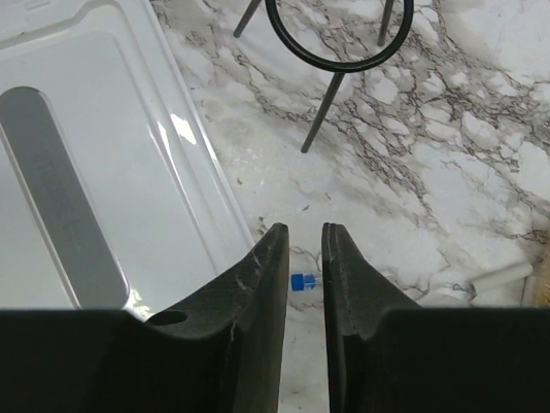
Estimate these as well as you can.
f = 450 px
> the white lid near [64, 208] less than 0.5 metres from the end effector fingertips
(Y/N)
Y.
